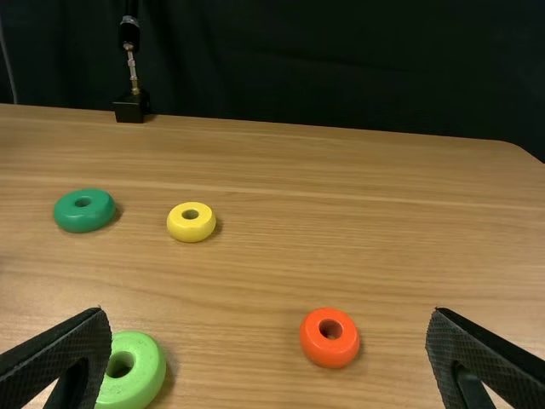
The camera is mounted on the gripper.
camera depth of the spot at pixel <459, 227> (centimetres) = 38.2
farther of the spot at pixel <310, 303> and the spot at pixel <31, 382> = spot at pixel <310, 303>
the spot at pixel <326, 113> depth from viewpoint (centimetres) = 68.1
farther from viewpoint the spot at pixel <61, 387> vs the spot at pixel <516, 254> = spot at pixel <516, 254>
